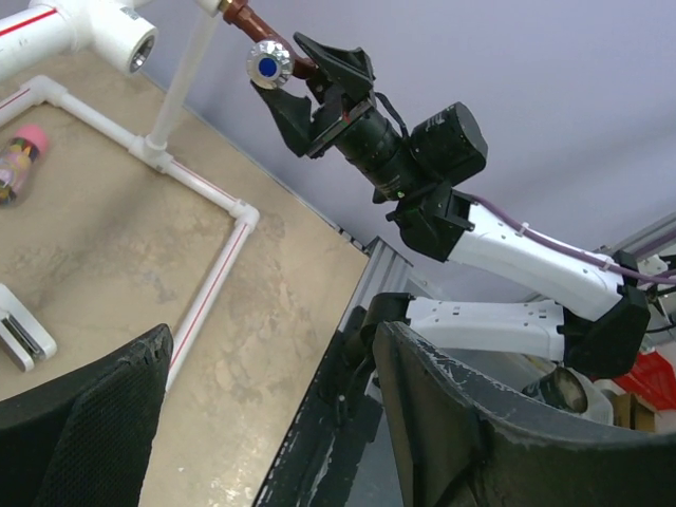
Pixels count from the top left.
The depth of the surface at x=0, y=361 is 463 millimeters.
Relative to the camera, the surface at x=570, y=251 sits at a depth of 518 millimeters.
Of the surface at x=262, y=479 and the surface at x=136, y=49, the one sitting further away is the surface at x=262, y=479.
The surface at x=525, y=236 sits 520 millimeters from the camera.
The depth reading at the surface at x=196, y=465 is 525 millimeters.
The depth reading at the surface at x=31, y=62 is 230 millimeters.
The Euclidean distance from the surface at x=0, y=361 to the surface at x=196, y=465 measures 248 millimeters.
